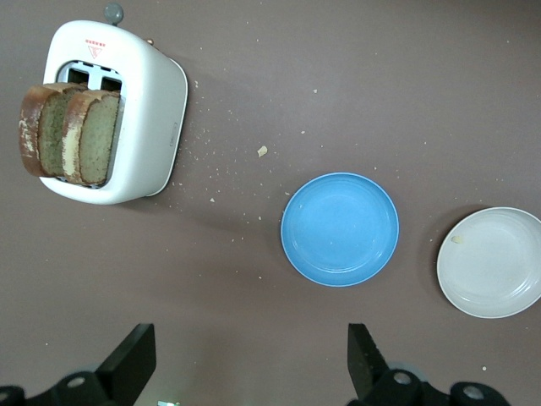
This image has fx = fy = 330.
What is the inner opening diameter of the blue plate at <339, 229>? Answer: 7 inches
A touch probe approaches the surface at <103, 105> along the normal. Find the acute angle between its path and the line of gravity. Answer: 89 degrees
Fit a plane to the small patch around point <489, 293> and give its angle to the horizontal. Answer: 13 degrees
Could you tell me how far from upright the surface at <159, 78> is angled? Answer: 3 degrees
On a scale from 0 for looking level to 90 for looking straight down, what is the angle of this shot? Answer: 81 degrees
